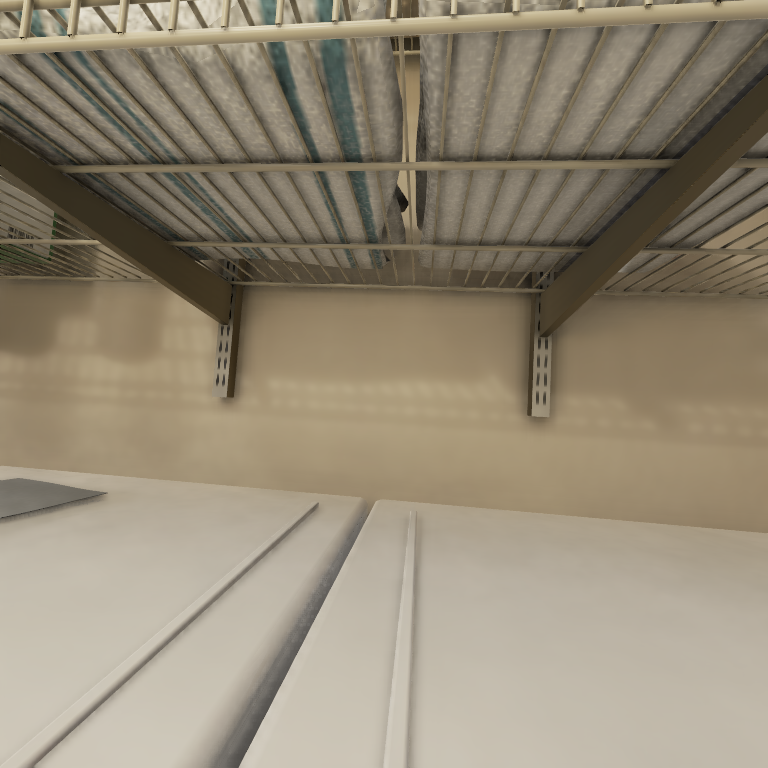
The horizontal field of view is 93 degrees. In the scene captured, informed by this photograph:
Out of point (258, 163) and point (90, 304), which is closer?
point (258, 163)

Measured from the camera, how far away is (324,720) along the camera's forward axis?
133 mm

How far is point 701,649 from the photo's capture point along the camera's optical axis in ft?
0.624

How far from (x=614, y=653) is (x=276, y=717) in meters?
0.163

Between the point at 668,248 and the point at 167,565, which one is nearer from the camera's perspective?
the point at 167,565

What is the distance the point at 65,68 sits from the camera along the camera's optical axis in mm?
217

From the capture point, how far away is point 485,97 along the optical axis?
0.222m

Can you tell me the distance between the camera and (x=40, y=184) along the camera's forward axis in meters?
0.295

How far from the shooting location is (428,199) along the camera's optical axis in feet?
1.127

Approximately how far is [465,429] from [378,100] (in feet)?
1.434

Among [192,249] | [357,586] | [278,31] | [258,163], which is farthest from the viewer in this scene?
[192,249]

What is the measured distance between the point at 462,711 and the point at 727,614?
0.207m

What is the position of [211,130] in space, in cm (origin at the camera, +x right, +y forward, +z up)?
(-12.6, 26.5, 18.5)

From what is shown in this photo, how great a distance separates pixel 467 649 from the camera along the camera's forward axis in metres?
0.178

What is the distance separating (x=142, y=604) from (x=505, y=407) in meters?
0.491

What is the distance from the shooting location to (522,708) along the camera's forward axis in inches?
5.66

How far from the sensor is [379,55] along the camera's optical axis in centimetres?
20.7

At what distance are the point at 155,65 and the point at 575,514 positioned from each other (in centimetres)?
65.5

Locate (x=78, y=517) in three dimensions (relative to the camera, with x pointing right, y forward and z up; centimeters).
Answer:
(-27.9, 33.1, -12.2)

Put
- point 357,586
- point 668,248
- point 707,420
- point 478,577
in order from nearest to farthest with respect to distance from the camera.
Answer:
point 357,586 < point 478,577 < point 668,248 < point 707,420

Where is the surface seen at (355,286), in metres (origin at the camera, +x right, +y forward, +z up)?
(-0.044, 0.566, 0.152)

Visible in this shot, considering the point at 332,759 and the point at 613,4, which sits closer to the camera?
the point at 332,759

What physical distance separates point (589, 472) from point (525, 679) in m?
0.453
